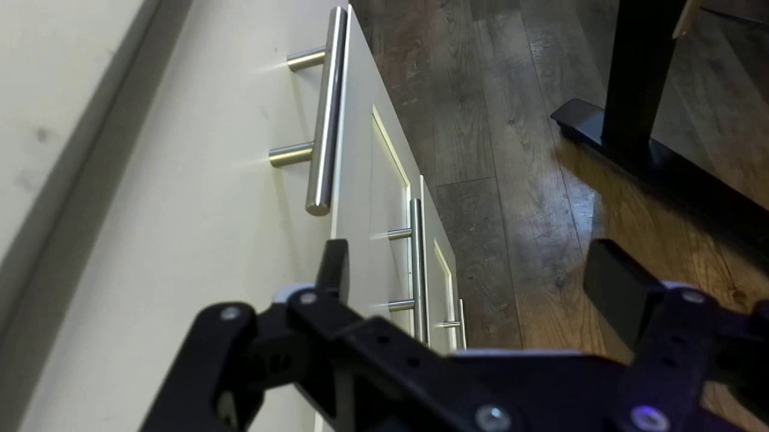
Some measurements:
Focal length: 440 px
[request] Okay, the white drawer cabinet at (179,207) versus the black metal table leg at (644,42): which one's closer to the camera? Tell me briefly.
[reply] That's the white drawer cabinet.
